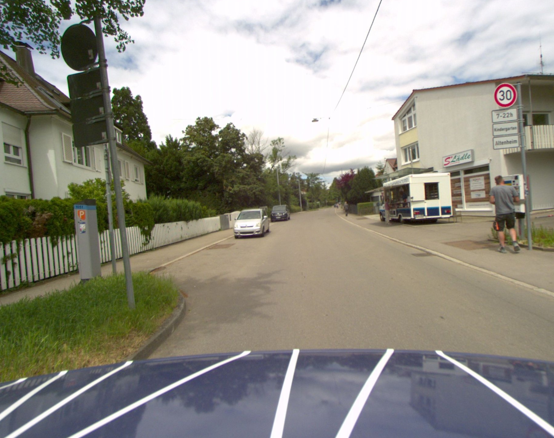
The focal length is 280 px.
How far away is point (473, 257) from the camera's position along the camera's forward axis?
7130mm

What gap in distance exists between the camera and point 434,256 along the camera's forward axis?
25.8ft

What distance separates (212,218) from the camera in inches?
781

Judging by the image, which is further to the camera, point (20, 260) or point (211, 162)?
point (211, 162)

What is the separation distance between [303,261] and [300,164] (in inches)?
1915

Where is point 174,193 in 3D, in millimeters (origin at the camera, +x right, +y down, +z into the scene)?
(-10365, -2672, 29493)

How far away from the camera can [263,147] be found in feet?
175

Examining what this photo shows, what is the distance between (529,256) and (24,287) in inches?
473

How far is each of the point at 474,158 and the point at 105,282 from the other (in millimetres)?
19251

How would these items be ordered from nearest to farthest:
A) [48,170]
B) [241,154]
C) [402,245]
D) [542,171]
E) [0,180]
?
[402,245] → [0,180] → [48,170] → [542,171] → [241,154]

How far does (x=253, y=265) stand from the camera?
28.3ft

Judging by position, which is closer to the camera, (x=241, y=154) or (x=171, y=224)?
(x=171, y=224)

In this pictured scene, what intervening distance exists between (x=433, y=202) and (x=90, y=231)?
49.2 feet

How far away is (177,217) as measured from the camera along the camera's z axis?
48.8 feet

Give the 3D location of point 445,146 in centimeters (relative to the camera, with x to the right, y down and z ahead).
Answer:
(1190, -508, 1849)

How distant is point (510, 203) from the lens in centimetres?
630

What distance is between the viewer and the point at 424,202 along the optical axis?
47.4 ft

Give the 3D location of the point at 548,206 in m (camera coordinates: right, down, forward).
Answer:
(15.86, -0.73, 15.01)

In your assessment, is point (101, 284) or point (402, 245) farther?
point (402, 245)

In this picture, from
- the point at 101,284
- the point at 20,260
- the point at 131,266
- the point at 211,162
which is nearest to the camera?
the point at 101,284

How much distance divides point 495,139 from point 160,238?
12.7 m

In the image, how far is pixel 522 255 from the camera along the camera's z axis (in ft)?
20.4

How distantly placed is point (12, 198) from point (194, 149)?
21158 mm
